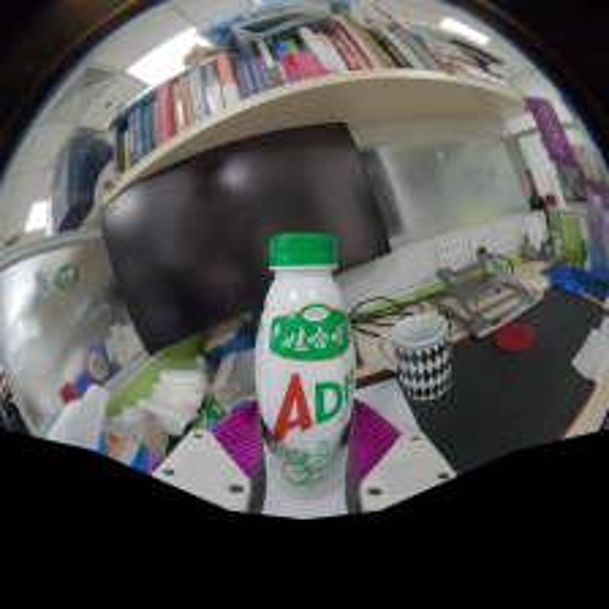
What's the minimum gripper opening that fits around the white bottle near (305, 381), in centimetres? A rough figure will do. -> About 5 cm
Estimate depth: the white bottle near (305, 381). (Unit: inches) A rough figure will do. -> About 4 in
